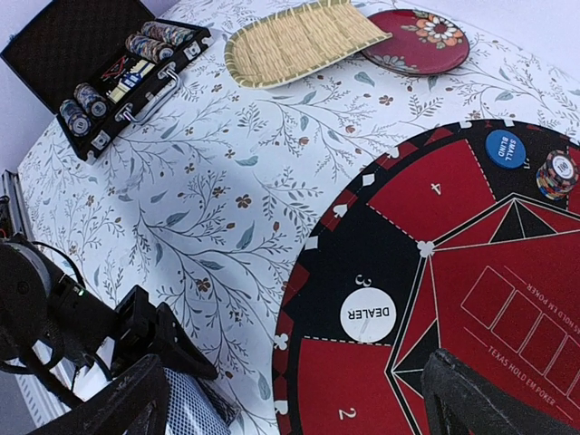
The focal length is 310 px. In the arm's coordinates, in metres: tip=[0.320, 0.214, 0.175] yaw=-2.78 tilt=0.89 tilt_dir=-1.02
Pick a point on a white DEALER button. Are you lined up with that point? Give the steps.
White DEALER button: pixel (368, 314)
Going straight down, the gripper lands at: (339, 357)
Offset right in the picture ≈ 0.027 m
Offset up in the picture ≈ 0.034 m
Picture right, in the arm's axes = (cos(yaw), sin(yaw)) = (cos(-2.78), sin(-2.78)) = (-0.935, -0.354)
Picture up, in the arm's axes = (-sin(yaw), cos(yaw)) = (0.354, -0.935)
Move = offset right × picture right + offset up × picture up = 0.027 × (-0.935, -0.354) + 0.034 × (0.354, -0.935) = (-0.013, -0.041) m
Target = tip + move = (0.320, 0.214) + (-0.013, -0.041) = (0.307, 0.173) m
Distance to move = √((-0.013)² + (-0.041)²) = 0.043 m
Lined up (within 0.02 m)? 0.043 ≥ 0.02, so no
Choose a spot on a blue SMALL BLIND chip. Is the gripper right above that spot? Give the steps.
Blue SMALL BLIND chip: pixel (505, 149)
Going straight down, the gripper lands at: (339, 357)
Offset right in the picture ≈ 0.195 m
Offset up in the picture ≈ 0.177 m
Picture right, in the arm's axes = (cos(yaw), sin(yaw)) = (cos(-2.78), sin(-2.78)) = (-0.935, -0.354)
Picture up, in the arm's axes = (-sin(yaw), cos(yaw)) = (0.354, -0.935)
Move = offset right × picture right + offset up × picture up = 0.195 × (-0.935, -0.354) + 0.177 × (0.354, -0.935) = (-0.120, -0.235) m
Target = tip + move = (0.320, 0.214) + (-0.120, -0.235) = (0.200, -0.021) m
Distance to move = √((-0.120)² + (-0.235)²) = 0.264 m
Lined up (within 0.02 m)? 0.264 ≥ 0.02, so no
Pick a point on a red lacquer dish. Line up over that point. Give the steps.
Red lacquer dish: pixel (418, 41)
Going straight down, the gripper lands at: (339, 357)
Offset right in the picture ≈ 0.147 m
Offset up in the picture ≈ 0.369 m
Picture right, in the arm's axes = (cos(yaw), sin(yaw)) = (cos(-2.78), sin(-2.78)) = (-0.935, -0.354)
Picture up, in the arm's axes = (-sin(yaw), cos(yaw)) = (0.354, -0.935)
Move = offset right × picture right + offset up × picture up = 0.147 × (-0.935, -0.354) + 0.369 × (0.354, -0.935) = (-0.007, -0.397) m
Target = tip + move = (0.320, 0.214) + (-0.007, -0.397) = (0.313, -0.183) m
Distance to move = √((-0.007)² + (-0.397)²) = 0.397 m
Lined up already (within 0.02 m)? 0.397 ≥ 0.02, so no
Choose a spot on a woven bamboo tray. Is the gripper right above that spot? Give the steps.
Woven bamboo tray: pixel (299, 41)
Going straight down, the gripper lands at: (339, 357)
Offset right in the picture ≈ -0.017 m
Offset up in the picture ≈ 0.401 m
Picture right, in the arm's axes = (cos(yaw), sin(yaw)) = (cos(-2.78), sin(-2.78)) = (-0.935, -0.354)
Picture up, in the arm's axes = (-sin(yaw), cos(yaw)) = (0.354, -0.935)
Move = offset right × picture right + offset up × picture up = -0.017 × (-0.935, -0.354) + 0.401 × (0.354, -0.935) = (0.158, -0.369) m
Target = tip + move = (0.320, 0.214) + (0.158, -0.369) = (0.478, -0.155) m
Distance to move = √(0.158² + (-0.369)²) = 0.401 m
Lined up (within 0.02 m)? 0.401 ≥ 0.02, so no
